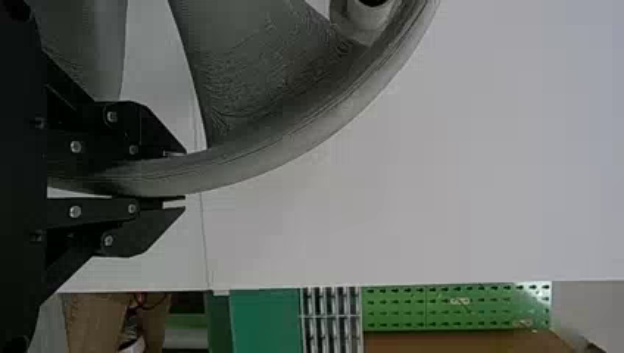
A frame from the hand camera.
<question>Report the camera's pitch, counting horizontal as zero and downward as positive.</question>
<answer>83°.</answer>
